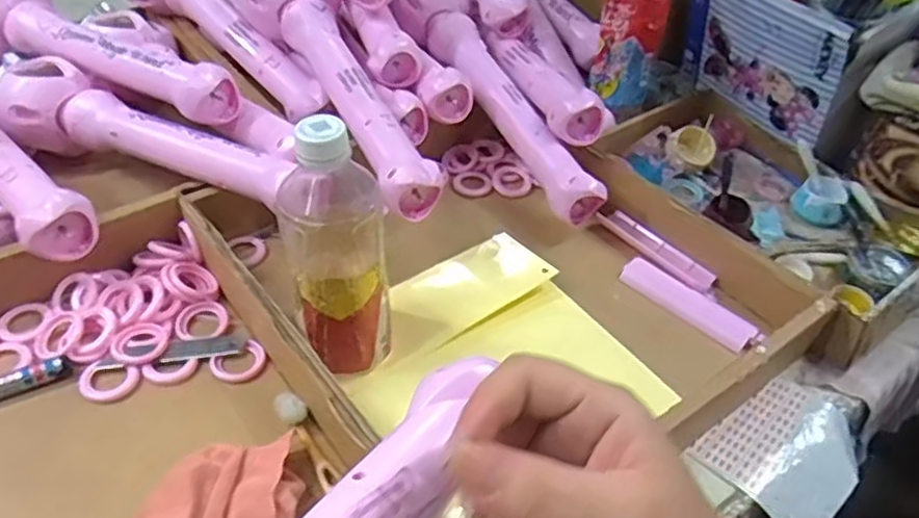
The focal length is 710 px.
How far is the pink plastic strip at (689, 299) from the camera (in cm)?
57.6
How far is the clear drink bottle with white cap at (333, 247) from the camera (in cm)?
46.1
